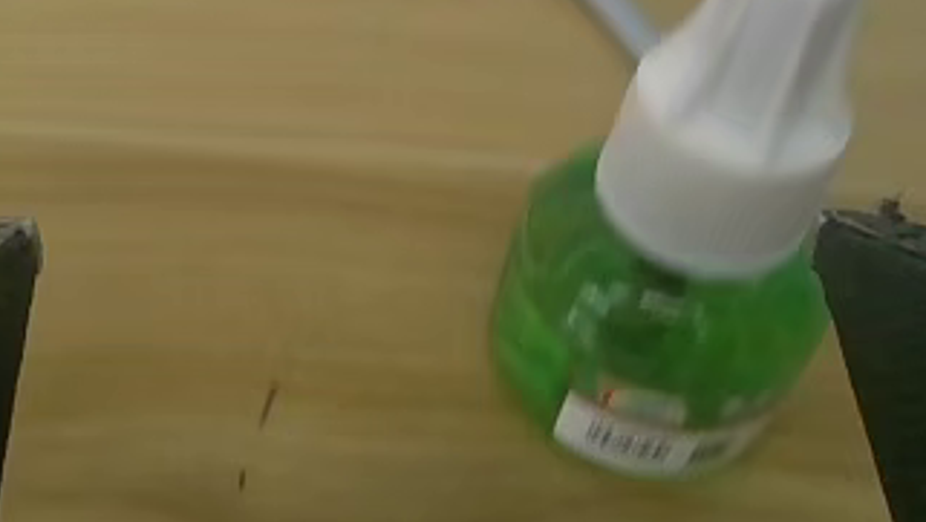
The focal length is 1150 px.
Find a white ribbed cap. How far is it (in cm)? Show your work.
Location: (731, 131)
Edges: (646, 52), (846, 134)
Size in pixels = sqrt((846 - 646)**2 + (134 - 52)**2) = 216 px
Actual size ~ 2.4 cm
Distance = focal length * actual size / size in pixels = 1150 * 2.4 / 216 = 12.8 cm
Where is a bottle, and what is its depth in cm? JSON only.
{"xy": [662, 315], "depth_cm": 14.2}
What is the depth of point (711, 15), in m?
0.124
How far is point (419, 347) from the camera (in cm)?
17.0
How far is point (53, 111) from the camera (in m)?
0.211
